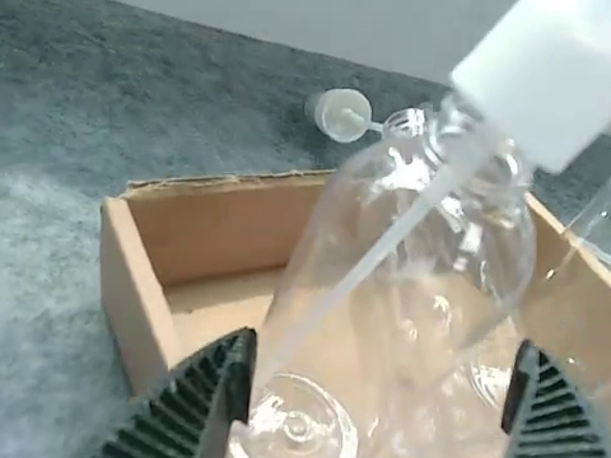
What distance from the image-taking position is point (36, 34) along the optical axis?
269 mm

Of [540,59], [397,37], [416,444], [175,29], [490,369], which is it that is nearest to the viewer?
[540,59]

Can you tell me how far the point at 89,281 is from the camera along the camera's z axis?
0.18 meters

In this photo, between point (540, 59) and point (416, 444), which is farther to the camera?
point (416, 444)

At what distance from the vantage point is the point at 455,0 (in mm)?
341

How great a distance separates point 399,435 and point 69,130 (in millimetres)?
167

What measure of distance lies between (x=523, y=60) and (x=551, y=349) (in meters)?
0.16

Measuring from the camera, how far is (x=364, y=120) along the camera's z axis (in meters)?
0.27

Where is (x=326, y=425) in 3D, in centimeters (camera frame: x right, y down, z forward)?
(0.6, 5.8, 16.8)

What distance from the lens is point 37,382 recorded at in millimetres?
151

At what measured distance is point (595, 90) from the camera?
3.10 inches

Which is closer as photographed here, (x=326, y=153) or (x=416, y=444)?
(x=416, y=444)

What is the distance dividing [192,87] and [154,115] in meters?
0.04

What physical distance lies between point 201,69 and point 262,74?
3.5 cm

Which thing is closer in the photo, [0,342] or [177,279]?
[0,342]

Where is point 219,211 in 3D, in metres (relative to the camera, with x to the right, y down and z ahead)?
(-0.026, -0.005, 0.174)

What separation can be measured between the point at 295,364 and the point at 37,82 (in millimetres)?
165

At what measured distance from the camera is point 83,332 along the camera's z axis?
0.17 meters

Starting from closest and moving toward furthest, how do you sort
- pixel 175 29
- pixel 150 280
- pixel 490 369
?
pixel 150 280 → pixel 490 369 → pixel 175 29

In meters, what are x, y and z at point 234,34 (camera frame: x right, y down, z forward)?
(-0.041, -0.114, 0.338)

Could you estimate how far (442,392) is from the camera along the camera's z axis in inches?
7.52

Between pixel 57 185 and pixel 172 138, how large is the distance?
5.7 centimetres

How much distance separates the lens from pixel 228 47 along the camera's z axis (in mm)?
322
